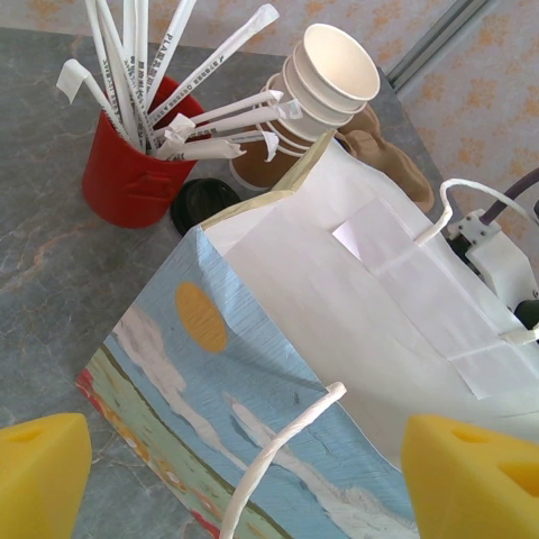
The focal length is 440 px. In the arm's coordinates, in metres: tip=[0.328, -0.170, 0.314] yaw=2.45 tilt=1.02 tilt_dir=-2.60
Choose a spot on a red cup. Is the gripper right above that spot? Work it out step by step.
Red cup: pixel (130, 188)
Where the gripper would land: (58, 482)
Error right in the picture ≈ 0.009 m
Error up in the picture ≈ 0.226 m
Picture right, in the arm's axes = (cos(yaw), sin(yaw)) = (cos(2.45), sin(2.45)) = (-0.770, 0.638)
Picture up, in the arm's axes = (-sin(yaw), cos(yaw)) = (-0.638, -0.770)
Move = error right × picture right + error up × picture up = 0.009 × (-0.770, 0.638) + 0.226 × (-0.638, -0.770) = (-0.151, -0.168) m
Target = tip + move = (0.328, -0.170) + (-0.151, -0.168) = (0.177, -0.338) m
Length of the move = √((-0.151)² + (-0.168)²) = 0.226 m
Lined up (within 0.02 m)? 0.226 ≥ 0.02, so no
